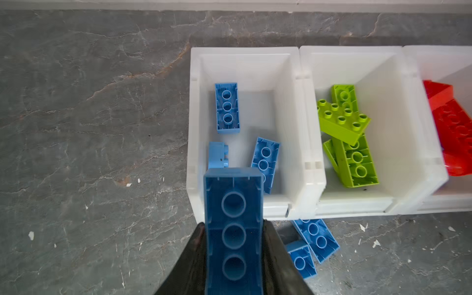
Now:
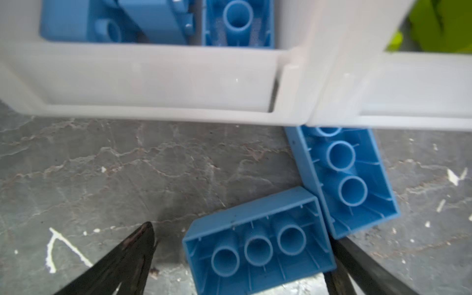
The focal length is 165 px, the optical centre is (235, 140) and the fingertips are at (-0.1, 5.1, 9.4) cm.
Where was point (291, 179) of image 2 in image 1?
[294, 235]
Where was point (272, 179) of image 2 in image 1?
[285, 234]
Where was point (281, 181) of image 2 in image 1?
[289, 235]
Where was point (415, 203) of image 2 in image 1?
[348, 241]
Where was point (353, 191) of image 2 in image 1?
[321, 242]
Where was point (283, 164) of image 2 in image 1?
[290, 229]
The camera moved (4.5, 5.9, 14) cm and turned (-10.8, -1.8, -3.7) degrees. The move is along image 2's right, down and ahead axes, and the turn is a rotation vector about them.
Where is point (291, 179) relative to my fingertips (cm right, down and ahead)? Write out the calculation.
In image 1: (294, 235)
Lens distortion: small, but non-square pixels can throw off triangulation
Depth by eye ~ 9.8 cm
Right of the camera = (x - centre x) * depth / focal length = (291 - 235) * 9.8 / 165 = 3.3 cm
Down from the camera = (y - centre y) * depth / focal length = (179 - 140) * 9.8 / 165 = 2.3 cm
From the fingertips = (right, down, depth) - fingertips = (3.3, 2.3, 9.8) - (-0.1, 5.1, 9.4) = (3.4, -2.8, 0.4) cm
Is that point where the fingertips would close? no
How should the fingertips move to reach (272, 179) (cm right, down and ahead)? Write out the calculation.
In image 1: (285, 234)
Lens distortion: small, but non-square pixels can throw off triangulation
Depth by eye ~ 9.8 cm
Right of the camera = (x - centre x) * depth / focal length = (272 - 235) * 9.8 / 165 = 2.2 cm
Down from the camera = (y - centre y) * depth / focal length = (179 - 140) * 9.8 / 165 = 2.3 cm
From the fingertips = (right, down, depth) - fingertips = (2.2, 2.3, 9.8) - (-0.1, 5.1, 9.4) = (2.3, -2.8, 0.4) cm
Is that point where the fingertips would close? no
